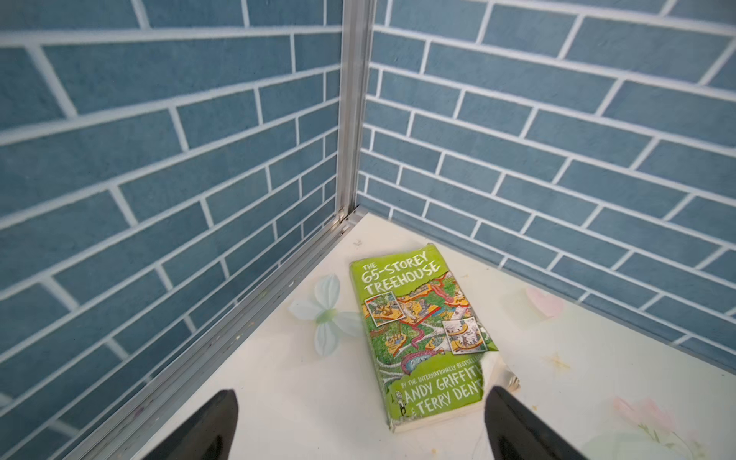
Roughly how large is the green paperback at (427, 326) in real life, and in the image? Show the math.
Physical span: about 19.4 cm
Endpoints: (408, 252), (450, 415)
Span in pixels = sqrt((450 - 408)^2 + (415 - 252)^2) = 168 px
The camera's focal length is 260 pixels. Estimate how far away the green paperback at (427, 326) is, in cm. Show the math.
Depth = focal length * physical span / span in pixels = 260 * 19.4 / 168 = 30.0 cm
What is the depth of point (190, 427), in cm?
7.4
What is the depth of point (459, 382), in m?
0.251
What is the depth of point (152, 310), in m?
0.269
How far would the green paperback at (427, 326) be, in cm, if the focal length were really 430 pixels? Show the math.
Depth = focal length * physical span / span in pixels = 430 * 19.4 / 168 = 49.7 cm
